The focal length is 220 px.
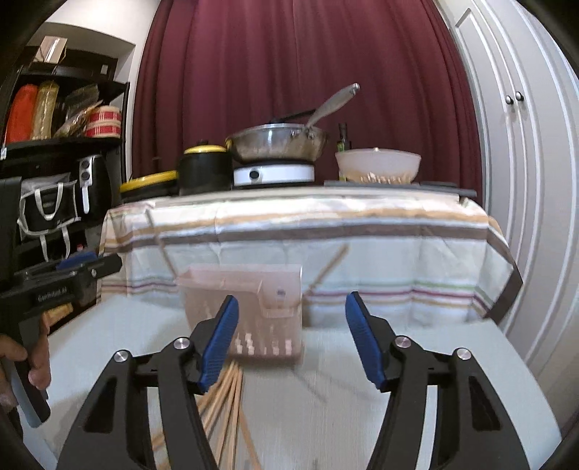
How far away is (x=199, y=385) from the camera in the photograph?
0.063 m

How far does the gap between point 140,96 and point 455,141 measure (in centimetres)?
159.7

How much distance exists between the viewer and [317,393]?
252 millimetres

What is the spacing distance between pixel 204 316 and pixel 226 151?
1.966 ft

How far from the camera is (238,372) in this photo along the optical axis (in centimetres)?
28.4

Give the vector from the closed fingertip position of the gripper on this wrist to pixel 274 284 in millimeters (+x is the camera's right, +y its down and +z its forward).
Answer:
(-26, 25, 203)

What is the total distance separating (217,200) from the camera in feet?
1.852

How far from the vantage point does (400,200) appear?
420 millimetres

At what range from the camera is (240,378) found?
0.895 ft

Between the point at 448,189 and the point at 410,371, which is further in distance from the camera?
the point at 448,189

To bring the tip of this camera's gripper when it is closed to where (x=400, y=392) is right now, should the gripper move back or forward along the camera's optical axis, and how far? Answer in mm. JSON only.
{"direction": "back", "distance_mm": 76}

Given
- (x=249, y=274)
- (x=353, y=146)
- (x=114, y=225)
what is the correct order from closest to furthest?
(x=249, y=274), (x=114, y=225), (x=353, y=146)

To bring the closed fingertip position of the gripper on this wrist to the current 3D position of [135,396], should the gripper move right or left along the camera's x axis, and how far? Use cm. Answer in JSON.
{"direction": "left", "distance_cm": 5.9}

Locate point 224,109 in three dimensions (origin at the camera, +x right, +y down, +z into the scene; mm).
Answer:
(-337, -671, 928)

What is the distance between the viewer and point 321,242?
44.4 centimetres

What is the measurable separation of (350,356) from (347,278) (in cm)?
17.5

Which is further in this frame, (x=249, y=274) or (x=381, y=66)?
(x=381, y=66)

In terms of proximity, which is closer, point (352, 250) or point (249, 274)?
point (249, 274)

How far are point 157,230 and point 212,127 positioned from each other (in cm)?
69.0

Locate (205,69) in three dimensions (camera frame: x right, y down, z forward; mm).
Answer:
(-460, -926, 843)

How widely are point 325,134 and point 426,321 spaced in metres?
0.562

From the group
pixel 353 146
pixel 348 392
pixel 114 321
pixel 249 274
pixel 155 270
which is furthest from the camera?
pixel 353 146

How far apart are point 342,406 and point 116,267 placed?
306 mm

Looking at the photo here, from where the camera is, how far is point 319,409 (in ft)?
0.736

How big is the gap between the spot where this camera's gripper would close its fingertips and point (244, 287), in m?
0.157

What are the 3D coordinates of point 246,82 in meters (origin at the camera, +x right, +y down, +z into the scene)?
(-0.217, -0.783, 0.851)

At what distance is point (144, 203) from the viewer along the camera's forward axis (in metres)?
0.655
